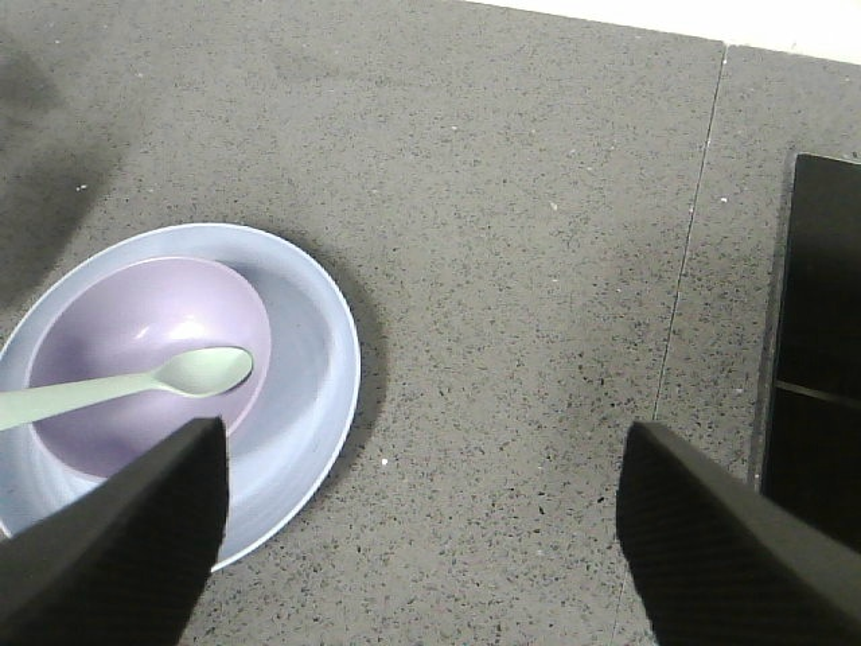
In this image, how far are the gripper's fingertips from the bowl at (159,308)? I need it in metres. around 0.355 metres
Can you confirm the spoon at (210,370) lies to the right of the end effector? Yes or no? no
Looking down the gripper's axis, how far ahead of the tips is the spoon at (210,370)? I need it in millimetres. around 263 millimetres
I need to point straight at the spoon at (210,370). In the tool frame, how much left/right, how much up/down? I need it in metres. left: 0.131 metres; down: 0.114 metres
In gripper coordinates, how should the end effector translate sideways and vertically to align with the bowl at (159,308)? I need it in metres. left: 0.171 metres; down: 0.087 metres
